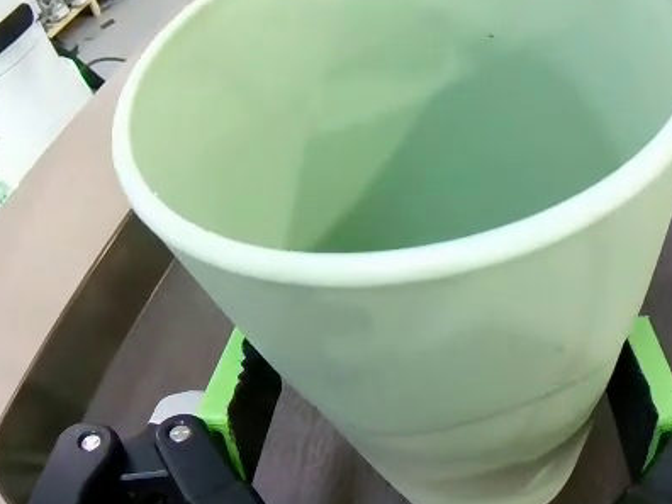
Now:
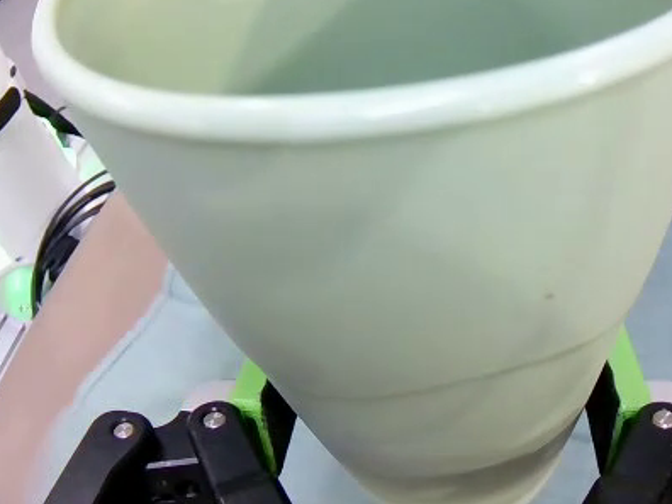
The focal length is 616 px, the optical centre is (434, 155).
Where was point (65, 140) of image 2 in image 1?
[96, 92]
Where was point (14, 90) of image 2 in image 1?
[26, 7]
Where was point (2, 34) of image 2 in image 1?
hidden
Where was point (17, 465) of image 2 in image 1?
out of view
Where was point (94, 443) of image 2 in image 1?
on the gripper
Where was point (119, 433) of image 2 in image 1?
on the gripper
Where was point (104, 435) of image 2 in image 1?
on the gripper
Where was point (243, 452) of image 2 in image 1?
on the gripper
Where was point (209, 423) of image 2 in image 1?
on the gripper
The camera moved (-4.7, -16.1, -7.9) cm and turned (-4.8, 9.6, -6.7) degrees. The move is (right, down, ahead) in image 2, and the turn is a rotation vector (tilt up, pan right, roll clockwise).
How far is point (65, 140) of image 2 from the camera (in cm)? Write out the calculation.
Match in image 1: (96, 92)
Lens distortion: too large to triangulate
Estimated depth ≈ 65.1 cm
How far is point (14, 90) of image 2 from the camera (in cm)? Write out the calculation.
Match in image 1: (26, 7)
Lens distortion: too large to triangulate
Estimated depth ≈ 47.0 cm
